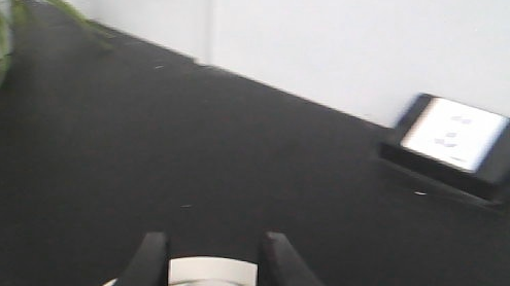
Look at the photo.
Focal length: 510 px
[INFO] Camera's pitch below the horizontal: 28°
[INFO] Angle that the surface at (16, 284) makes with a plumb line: 90°
